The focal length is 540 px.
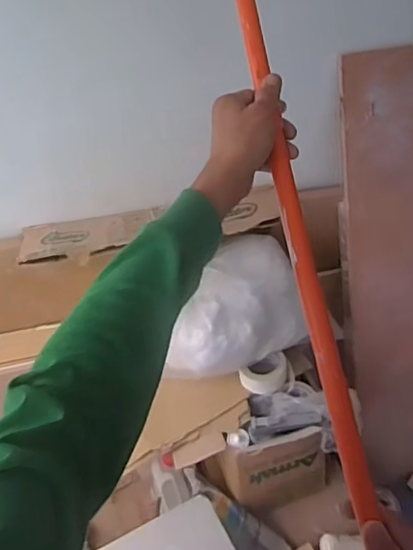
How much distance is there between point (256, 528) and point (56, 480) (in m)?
1.17

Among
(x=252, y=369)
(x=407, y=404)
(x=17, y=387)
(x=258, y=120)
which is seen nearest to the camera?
(x=17, y=387)

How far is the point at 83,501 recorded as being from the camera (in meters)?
0.37

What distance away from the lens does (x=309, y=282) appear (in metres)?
0.48

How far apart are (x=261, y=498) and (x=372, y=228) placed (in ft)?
2.40

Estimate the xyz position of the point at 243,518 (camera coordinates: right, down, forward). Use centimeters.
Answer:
(8.9, 58.4, 140.5)

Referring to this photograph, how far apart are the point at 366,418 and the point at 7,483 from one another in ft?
4.73

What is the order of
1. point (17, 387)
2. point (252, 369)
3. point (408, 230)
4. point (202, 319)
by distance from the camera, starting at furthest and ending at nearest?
point (408, 230) → point (252, 369) → point (202, 319) → point (17, 387)

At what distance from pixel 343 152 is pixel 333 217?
0.20 meters

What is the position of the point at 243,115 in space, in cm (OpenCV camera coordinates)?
(3.4, -14.5, 47.2)

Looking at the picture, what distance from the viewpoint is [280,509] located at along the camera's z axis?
141.7 centimetres

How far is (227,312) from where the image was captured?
121.1 centimetres

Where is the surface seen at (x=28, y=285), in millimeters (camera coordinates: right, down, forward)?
(-467, 24, 1414)

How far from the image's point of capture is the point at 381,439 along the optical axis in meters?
1.64

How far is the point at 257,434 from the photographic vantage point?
1265 millimetres

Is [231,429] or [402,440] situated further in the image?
[402,440]

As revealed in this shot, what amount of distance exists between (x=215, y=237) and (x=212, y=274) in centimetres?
77.6

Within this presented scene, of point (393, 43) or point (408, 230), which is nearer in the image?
point (393, 43)

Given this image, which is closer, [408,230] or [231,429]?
[231,429]

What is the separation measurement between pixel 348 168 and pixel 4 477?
1217mm

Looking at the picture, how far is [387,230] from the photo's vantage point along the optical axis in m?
1.46

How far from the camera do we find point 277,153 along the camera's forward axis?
0.50 metres

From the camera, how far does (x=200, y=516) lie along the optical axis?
1313mm
